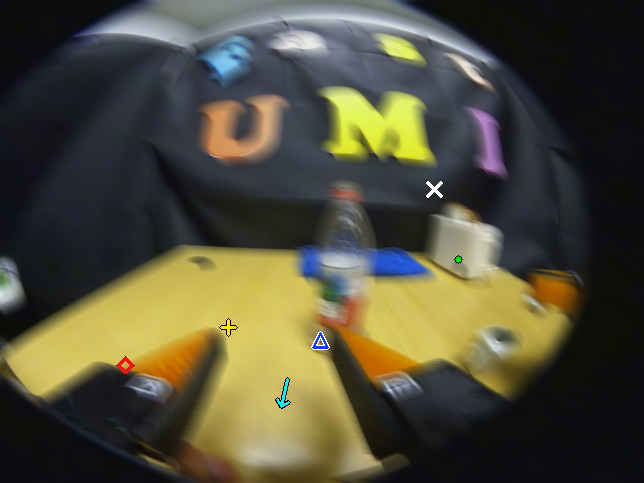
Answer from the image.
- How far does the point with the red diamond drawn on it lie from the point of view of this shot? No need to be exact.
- 12 cm
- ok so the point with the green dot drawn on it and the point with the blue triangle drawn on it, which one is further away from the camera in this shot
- the point with the green dot drawn on it
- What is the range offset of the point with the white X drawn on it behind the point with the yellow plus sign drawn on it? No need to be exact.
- 43 cm
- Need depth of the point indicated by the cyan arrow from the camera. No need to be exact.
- 13 cm
